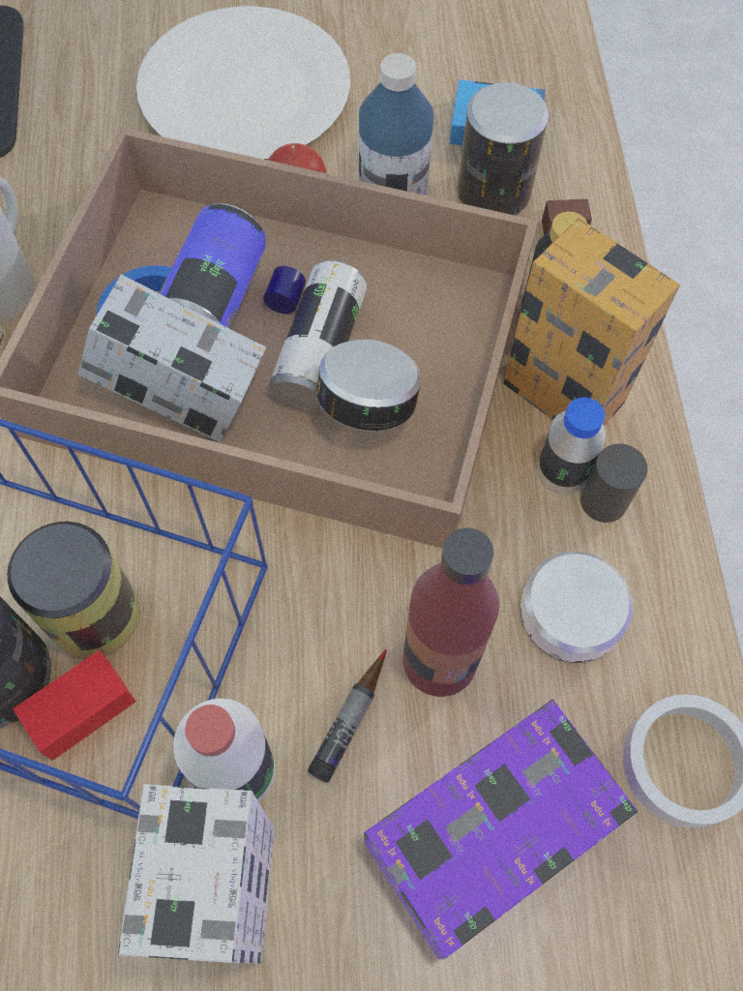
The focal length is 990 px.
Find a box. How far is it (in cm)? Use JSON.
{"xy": [169, 358], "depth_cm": 79.7}
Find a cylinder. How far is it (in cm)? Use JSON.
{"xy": [613, 482], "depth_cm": 79.1}
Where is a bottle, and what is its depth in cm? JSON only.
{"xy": [224, 748], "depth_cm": 62.3}
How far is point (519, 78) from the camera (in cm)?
107.0
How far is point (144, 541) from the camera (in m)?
0.836
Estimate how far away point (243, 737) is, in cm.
64.5
